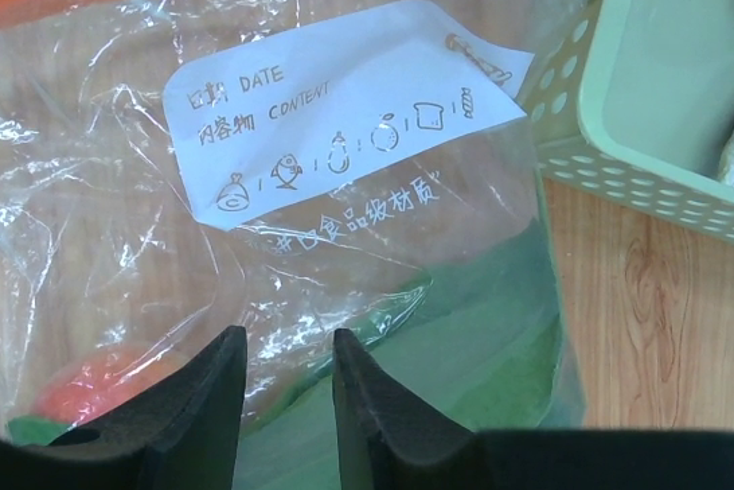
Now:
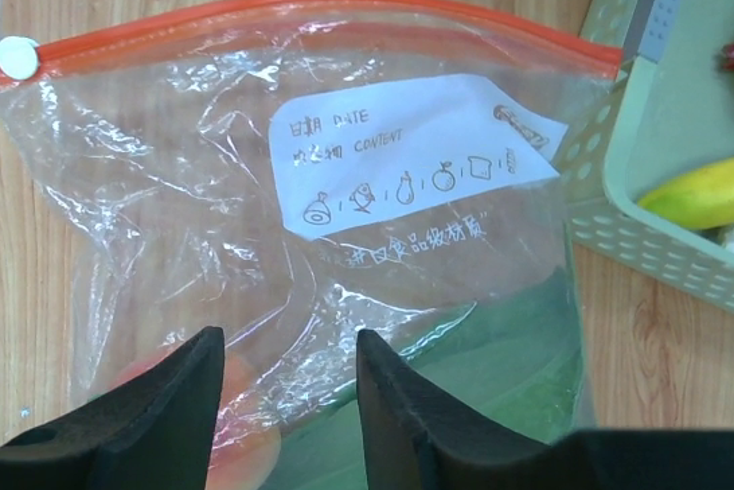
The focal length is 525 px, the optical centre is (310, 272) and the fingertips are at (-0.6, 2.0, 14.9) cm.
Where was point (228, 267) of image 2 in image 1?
[146, 262]
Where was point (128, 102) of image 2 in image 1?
out of view
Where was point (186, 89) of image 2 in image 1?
[65, 55]
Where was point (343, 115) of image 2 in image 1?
[251, 75]
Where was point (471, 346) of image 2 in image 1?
[444, 313]
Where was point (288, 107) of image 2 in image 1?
[182, 73]
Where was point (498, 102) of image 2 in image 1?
[449, 31]
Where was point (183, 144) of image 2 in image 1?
[73, 125]
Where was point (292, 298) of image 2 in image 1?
[218, 294]
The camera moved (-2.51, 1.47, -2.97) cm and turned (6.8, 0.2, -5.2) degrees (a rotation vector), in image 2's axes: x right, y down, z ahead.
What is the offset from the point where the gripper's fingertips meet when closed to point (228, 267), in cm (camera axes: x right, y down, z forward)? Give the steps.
Same point in image 1: (146, 262)
Lens distortion: small
Corrected for the turn = (146, 262) rotated by (-6.8, -0.2, 5.2) degrees = (142, 309)
Parallax in x = 142 - 228 = -86 px
Pixels from centre = 142 - 310 = -168 px
Depth = (focal length * move right - pixels from centre * move ahead) / parallax = (525 * (-2.51) - (-168) * (-2.97)) / (-86) = (-1317.75 - 498.96) / (-86) = -1816.71 / (-86) = 21.1 cm
Right of the camera = (x - centre x) * depth / focal length = (228 - 310) * 21.1 / 525 = -3.3 cm
Down from the camera = (y - centre y) * depth / focal length = (267 - 272) * 21.1 / 525 = -0.2 cm
From the fingertips = (right, down, depth) - fingertips = (-3.3, -0.2, 21.1) - (-0.6, 2.0, 14.9) = (-2.7, -2.2, 6.2) cm
Between the fingers? no
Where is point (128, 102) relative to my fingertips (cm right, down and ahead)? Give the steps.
Same point in image 1: out of view, so can't triangulate
Depth by eye ~ 19.9 cm
Right of the camera = (x - centre x) * depth / focal length = (128 - 310) * 19.9 / 525 = -6.9 cm
Down from the camera = (y - centre y) * depth / focal length = (102 - 272) * 19.9 / 525 = -6.4 cm
From the fingertips = (right, down, depth) - fingertips = (-6.9, -6.4, 19.9) - (-0.6, 2.0, 14.9) = (-6.3, -8.4, 5.0) cm
Between the fingers? no
